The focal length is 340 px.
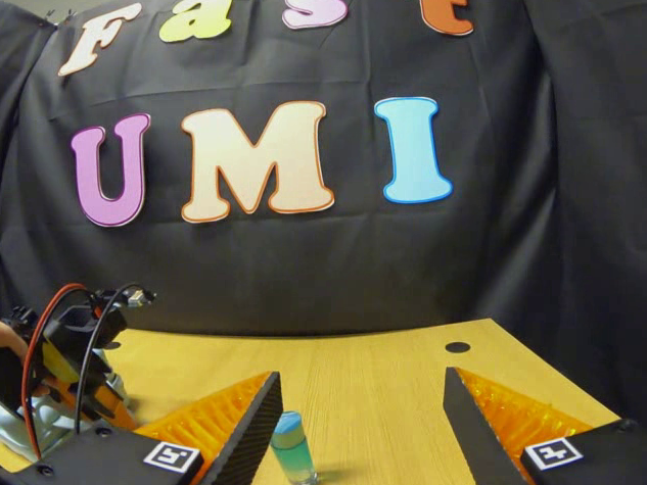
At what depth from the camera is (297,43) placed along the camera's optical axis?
0.79 meters

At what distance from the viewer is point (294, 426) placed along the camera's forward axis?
269 mm

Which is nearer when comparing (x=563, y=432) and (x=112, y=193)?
(x=563, y=432)

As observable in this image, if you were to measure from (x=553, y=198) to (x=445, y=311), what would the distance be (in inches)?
19.26

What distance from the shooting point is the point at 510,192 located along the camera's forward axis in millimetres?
771

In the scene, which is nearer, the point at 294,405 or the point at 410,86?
the point at 294,405

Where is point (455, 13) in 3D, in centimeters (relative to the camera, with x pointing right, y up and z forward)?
(40.2, 85.7, 75.3)

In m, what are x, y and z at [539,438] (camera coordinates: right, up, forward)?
(0.068, -0.076, 0.071)

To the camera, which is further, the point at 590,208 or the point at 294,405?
the point at 590,208

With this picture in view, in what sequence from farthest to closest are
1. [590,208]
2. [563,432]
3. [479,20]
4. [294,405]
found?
[479,20] → [590,208] → [294,405] → [563,432]

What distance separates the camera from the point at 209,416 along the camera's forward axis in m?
0.11

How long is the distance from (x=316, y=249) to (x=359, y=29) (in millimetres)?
748

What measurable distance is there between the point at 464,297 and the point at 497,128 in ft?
1.75

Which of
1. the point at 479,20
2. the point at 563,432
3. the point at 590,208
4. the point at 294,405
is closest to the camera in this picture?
the point at 563,432

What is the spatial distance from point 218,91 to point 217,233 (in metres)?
0.44

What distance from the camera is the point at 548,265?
77.5cm

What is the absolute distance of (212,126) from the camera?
2.497 ft

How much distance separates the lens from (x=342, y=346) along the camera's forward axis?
2.416ft

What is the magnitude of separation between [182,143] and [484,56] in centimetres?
91.4

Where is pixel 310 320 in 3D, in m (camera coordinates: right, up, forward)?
(-0.036, -0.220, 0.797)

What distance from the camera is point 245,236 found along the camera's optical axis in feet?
2.53

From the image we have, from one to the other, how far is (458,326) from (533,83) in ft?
2.79

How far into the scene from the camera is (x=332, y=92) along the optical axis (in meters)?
0.78
